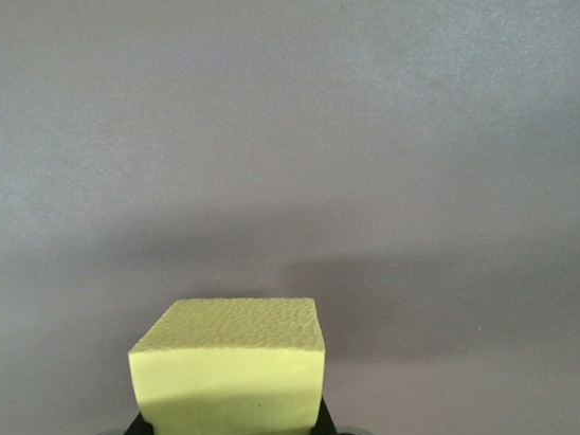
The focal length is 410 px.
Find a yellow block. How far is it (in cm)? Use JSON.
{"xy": [228, 370], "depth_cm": 11.5}
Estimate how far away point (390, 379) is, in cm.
24.9
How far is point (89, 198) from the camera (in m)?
0.24
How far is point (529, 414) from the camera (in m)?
0.24
